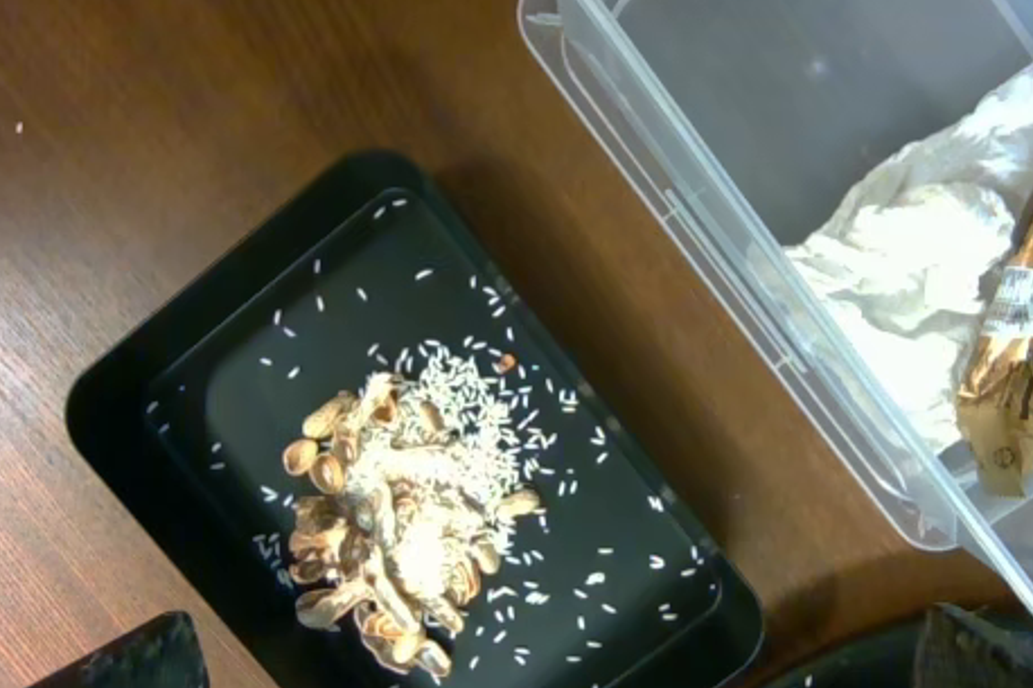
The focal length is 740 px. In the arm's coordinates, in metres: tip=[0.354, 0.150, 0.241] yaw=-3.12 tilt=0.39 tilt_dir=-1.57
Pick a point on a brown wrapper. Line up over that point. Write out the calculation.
Brown wrapper: at (1007, 398)
Going straight down, the gripper lands at: (559, 426)
Offset right in the image ≈ 0.185 m
Offset up in the image ≈ 0.018 m
Image right, in the arm's axes = (cos(yaw), sin(yaw)) = (cos(-3.12), sin(-3.12)) = (-1.000, -0.022)
Image up, in the arm's axes = (-sin(yaw), cos(yaw)) = (0.022, -1.000)
Move = offset right * image right + offset up * image up = 0.185 * (-1.000, -0.022) + 0.018 * (0.022, -1.000) = (-0.185, -0.022) m
New position = tip + move = (0.354, 0.150) + (-0.185, -0.022) = (0.169, 0.128) m
Length of the move = sqrt((-0.185)^2 + (-0.022)^2) = 0.186 m
Already lined up (within 0.02 m)? 0.186 >= 0.02, so no
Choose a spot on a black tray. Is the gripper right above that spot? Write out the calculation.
Black tray: at (362, 271)
Going straight down, the gripper lands at: (559, 426)
Offset right in the image ≈ -0.090 m
Offset up in the image ≈ 0.071 m
Image right, in the arm's axes = (cos(yaw), sin(yaw)) = (cos(-3.12), sin(-3.12)) = (-1.000, -0.022)
Image up, in the arm's axes = (-sin(yaw), cos(yaw)) = (0.022, -1.000)
Move = offset right * image right + offset up * image up = -0.090 * (-1.000, -0.022) + 0.071 * (0.022, -1.000) = (0.092, -0.069) m
New position = tip + move = (0.354, 0.150) + (0.092, -0.069) = (0.446, 0.081) m
Length of the move = sqrt(0.092^2 + (-0.069)^2) = 0.115 m
Lined up (within 0.02 m)? 0.115 >= 0.02, so no
